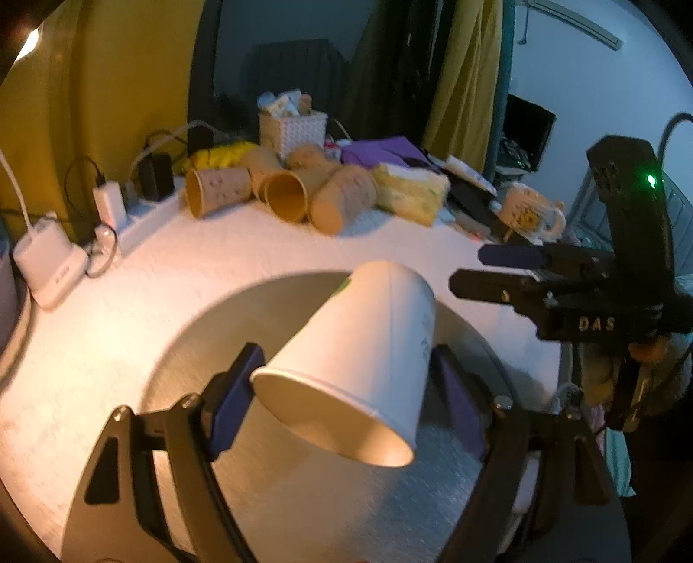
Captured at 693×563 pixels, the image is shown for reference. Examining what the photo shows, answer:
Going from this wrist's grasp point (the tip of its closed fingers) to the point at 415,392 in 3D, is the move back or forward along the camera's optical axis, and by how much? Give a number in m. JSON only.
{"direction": "back", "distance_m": 0.046}

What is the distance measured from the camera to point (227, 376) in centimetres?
8.7

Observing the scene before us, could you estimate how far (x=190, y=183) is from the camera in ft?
1.049

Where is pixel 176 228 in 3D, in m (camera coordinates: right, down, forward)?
(-0.234, -0.073, 0.309)

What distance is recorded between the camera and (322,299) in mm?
252

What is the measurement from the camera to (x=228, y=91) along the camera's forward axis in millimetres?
393

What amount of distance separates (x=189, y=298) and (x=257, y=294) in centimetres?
7.0

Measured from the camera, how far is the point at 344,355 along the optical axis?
8.3 cm

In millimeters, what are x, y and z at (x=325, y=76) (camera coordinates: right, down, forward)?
(-61, -637, 650)

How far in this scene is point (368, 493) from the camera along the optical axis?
13.0cm

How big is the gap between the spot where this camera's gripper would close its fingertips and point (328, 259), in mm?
179

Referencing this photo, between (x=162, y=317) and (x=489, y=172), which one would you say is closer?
(x=162, y=317)

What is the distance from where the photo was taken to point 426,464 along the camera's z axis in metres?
0.147

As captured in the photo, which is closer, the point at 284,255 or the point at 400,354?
the point at 400,354

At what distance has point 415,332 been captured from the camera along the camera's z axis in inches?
4.02

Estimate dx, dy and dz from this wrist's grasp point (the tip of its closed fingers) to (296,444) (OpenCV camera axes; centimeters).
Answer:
(-3.2, 7.4, 2.0)

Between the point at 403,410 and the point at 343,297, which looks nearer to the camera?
the point at 403,410

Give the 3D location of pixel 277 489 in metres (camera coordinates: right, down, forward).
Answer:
(-0.042, 0.131, 0.125)

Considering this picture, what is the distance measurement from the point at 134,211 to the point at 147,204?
24 millimetres

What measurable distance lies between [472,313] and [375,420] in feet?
0.772

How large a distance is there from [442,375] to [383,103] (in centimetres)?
111.3

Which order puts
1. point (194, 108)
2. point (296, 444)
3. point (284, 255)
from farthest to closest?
point (194, 108) > point (284, 255) > point (296, 444)

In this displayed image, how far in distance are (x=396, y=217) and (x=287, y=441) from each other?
33.3cm

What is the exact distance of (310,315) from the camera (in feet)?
0.774

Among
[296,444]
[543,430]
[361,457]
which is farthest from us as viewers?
[296,444]

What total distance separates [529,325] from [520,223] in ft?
0.734

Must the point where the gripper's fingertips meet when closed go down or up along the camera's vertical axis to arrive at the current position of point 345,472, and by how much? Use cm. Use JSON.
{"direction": "down", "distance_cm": 9.0}
